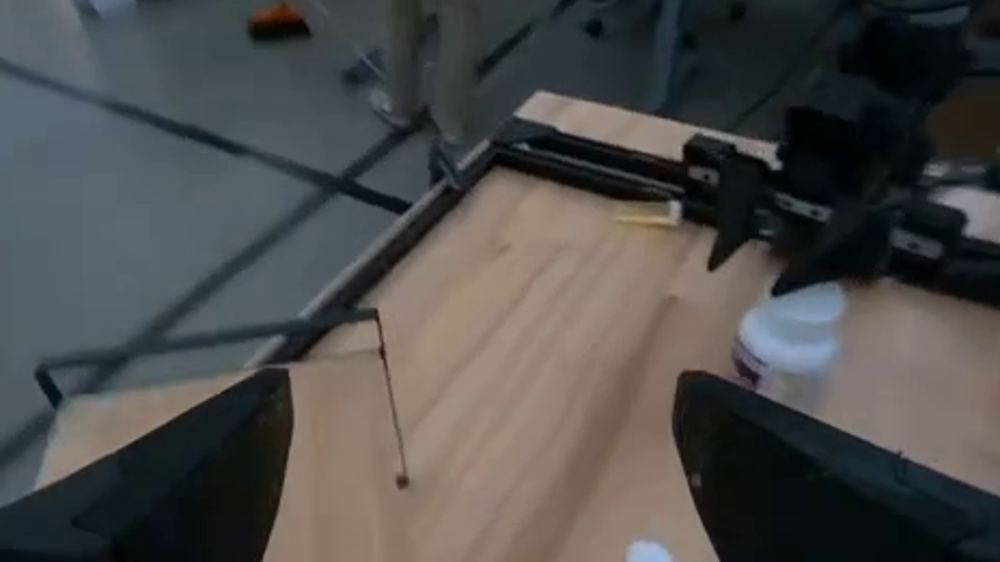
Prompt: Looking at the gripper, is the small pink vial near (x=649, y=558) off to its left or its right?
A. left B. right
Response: B. right

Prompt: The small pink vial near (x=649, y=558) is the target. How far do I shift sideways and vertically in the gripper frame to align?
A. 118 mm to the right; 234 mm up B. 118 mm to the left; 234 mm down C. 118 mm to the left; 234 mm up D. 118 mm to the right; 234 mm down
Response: D. 118 mm to the right; 234 mm down

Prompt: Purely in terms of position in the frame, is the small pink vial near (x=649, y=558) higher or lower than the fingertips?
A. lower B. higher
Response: A. lower

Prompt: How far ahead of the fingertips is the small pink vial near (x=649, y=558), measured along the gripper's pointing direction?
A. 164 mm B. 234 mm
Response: B. 234 mm

